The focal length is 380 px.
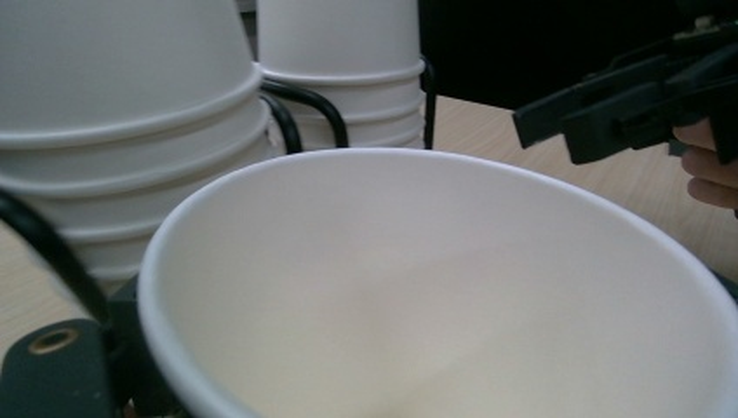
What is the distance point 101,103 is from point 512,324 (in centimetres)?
11.4

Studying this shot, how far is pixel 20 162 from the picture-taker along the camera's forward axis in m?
0.094

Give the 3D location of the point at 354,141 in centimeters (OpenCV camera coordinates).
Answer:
(-0.7, -3.2, 18.0)

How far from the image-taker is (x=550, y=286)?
87 millimetres

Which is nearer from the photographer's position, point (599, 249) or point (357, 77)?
point (599, 249)

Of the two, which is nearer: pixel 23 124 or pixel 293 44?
pixel 23 124

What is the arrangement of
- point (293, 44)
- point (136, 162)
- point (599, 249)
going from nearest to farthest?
point (599, 249), point (136, 162), point (293, 44)

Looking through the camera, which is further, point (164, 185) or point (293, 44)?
point (293, 44)

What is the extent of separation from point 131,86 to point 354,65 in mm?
95

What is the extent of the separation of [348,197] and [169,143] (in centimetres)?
5.1

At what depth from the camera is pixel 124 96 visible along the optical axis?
0.304 feet

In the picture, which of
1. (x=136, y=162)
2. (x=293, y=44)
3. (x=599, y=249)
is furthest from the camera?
(x=293, y=44)

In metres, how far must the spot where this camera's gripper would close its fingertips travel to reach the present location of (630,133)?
0.125

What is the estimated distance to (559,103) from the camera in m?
0.219

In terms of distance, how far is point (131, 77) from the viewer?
3.63 inches

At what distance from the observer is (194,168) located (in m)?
0.107

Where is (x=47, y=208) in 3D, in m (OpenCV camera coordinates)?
(-0.086, 0.000, 0.100)

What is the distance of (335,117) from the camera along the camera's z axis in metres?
0.162

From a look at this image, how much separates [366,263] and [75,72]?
0.083 metres

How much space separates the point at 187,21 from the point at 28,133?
0.047 metres

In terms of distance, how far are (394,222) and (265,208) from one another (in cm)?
3.4

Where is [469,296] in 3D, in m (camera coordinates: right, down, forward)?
(0.026, 0.023, 0.100)

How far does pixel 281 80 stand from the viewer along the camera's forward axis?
17.0cm

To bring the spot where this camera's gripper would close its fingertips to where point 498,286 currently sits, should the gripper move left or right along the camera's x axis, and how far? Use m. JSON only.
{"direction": "right", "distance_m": 0.023}

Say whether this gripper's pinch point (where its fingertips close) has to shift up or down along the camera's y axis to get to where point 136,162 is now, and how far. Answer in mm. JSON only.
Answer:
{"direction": "up", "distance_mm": 20}

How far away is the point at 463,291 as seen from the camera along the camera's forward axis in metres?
0.100

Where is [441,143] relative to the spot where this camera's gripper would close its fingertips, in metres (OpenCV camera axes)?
(0.073, -0.083, 0.322)
